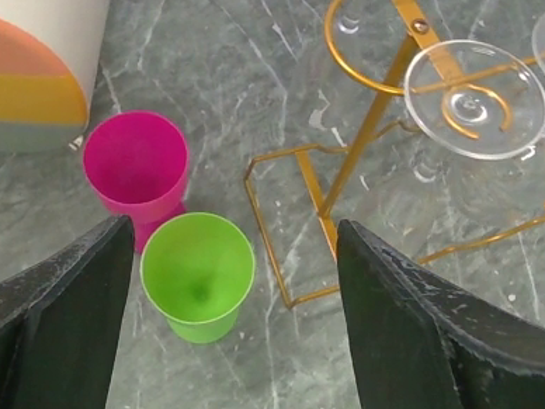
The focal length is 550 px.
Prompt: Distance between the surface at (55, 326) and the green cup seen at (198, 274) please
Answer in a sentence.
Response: It comes to 0.421m.

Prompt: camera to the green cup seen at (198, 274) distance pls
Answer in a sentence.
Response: The camera is 0.502m from the green cup seen at (198, 274).

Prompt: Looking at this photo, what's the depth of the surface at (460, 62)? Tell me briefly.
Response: 0.281m or so.

